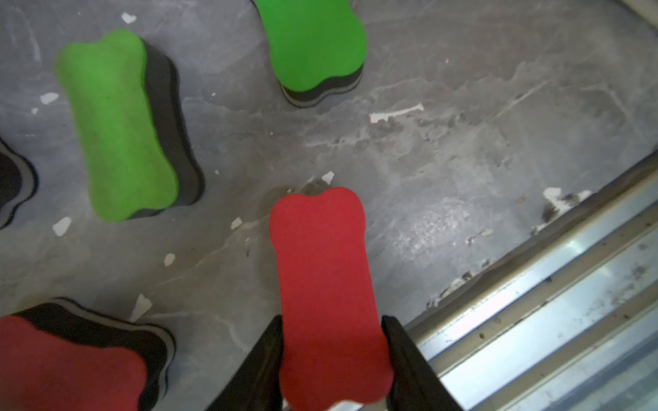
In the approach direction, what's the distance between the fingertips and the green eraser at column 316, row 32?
Approx. 5 centimetres
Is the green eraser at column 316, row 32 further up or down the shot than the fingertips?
Up
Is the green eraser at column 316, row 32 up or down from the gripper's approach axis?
Up
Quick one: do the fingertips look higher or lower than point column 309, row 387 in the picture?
Higher
